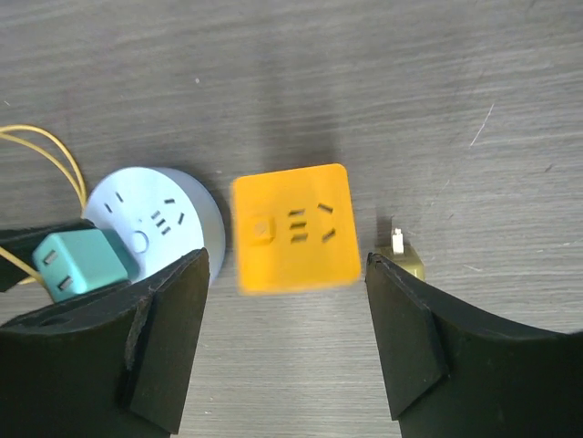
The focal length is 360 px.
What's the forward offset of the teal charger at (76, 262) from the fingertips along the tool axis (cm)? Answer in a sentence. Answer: Looking down the gripper's axis, the fingertips are behind the teal charger at (76, 262) by 2.7 centimeters.
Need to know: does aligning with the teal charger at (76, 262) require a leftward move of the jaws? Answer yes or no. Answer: yes
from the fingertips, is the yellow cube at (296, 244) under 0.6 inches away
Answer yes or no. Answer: no
